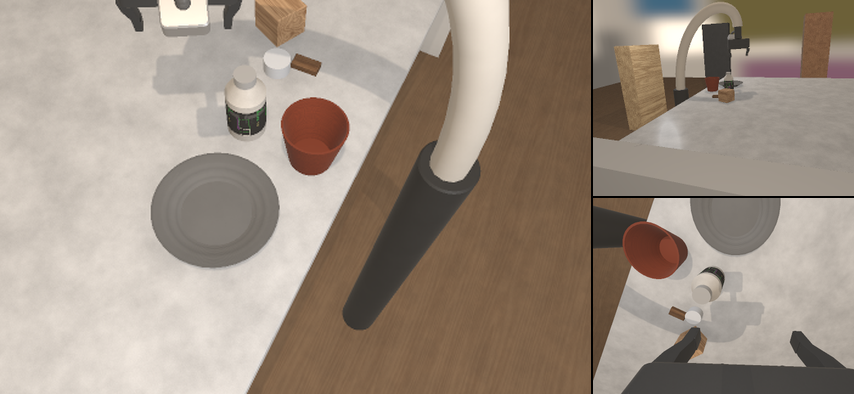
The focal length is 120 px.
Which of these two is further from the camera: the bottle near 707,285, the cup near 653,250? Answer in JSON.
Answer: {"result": "cup"}
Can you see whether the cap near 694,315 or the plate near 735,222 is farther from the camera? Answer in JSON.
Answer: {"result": "cap"}
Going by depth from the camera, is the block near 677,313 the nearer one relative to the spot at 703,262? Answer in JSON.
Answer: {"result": false}
